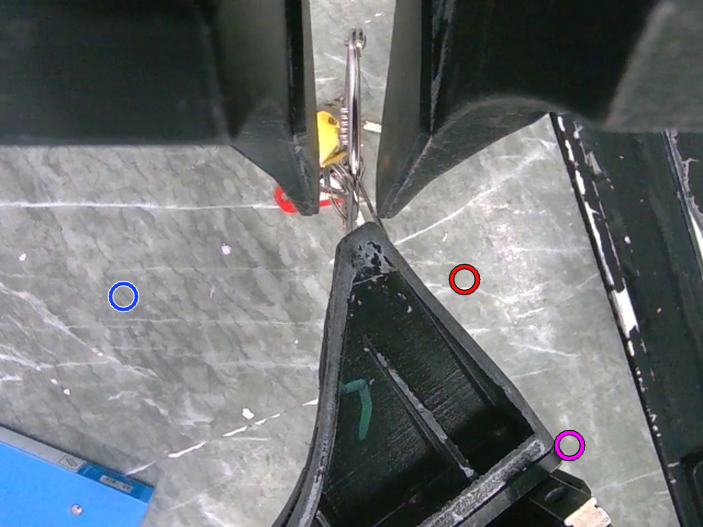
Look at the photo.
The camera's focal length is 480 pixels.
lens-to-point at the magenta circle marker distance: 33.8 centimeters
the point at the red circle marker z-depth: 31.6 centimeters
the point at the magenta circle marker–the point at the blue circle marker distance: 32.0 centimeters
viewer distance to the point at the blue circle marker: 30.2 centimeters
